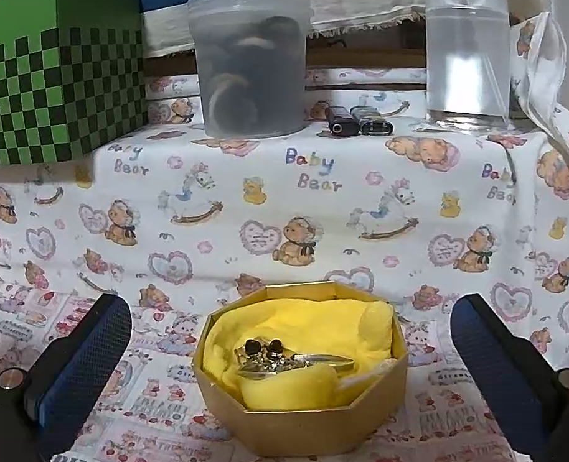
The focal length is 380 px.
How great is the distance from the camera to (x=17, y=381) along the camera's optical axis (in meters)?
0.07

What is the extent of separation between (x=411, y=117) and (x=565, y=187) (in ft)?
0.46

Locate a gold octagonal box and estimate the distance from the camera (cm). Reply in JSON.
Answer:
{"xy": [302, 420], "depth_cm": 16.6}

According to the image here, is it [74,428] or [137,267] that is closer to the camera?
[74,428]

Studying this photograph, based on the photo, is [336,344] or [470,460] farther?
[336,344]

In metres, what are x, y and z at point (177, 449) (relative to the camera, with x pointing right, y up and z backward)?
(-0.060, -0.124, -0.183)

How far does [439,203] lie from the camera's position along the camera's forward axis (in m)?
0.24

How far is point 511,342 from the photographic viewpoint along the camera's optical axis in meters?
0.08

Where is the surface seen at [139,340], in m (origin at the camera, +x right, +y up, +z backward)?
(-0.110, -0.085, -0.268)

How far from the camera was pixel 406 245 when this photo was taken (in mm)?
254

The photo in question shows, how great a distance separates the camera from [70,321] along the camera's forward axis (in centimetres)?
27.7

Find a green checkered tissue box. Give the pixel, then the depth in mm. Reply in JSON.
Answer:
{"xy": [37, 78], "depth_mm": 204}

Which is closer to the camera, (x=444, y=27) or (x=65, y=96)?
(x=65, y=96)

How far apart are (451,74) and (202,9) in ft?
0.63

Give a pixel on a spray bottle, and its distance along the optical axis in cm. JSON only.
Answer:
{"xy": [467, 16], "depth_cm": 23.2}

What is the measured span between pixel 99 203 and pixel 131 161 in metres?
0.05

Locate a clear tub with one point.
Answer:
[251,65]

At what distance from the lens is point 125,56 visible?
0.931 ft

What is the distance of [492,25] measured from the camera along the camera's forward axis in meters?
0.23

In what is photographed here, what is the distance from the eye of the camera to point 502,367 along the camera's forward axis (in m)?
0.08

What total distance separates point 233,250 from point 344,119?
0.12 metres
